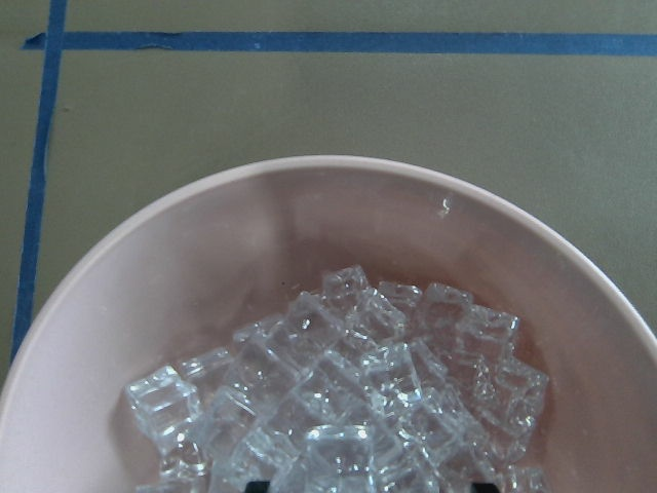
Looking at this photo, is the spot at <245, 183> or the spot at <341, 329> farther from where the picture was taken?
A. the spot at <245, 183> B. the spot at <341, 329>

B. the spot at <341, 329>

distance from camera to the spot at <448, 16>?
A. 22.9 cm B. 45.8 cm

A. 22.9 cm

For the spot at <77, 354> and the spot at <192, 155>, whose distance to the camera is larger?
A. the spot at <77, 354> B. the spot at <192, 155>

B. the spot at <192, 155>

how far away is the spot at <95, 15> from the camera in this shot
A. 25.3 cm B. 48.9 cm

A. 25.3 cm

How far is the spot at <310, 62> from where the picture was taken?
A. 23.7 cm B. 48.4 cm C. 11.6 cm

A. 23.7 cm

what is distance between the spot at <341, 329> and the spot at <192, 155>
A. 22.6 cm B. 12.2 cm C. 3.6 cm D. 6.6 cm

B. 12.2 cm

